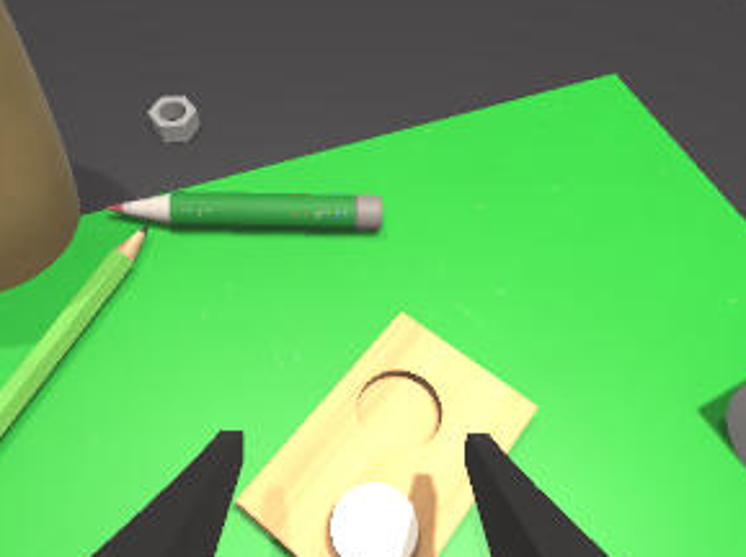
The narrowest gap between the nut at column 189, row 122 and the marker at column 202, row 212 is 1.6 inches.
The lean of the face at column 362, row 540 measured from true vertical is 90°.
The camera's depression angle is 57°.
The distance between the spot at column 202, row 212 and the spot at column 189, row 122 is 2.3 inches.
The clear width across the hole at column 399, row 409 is 1.2 inches.
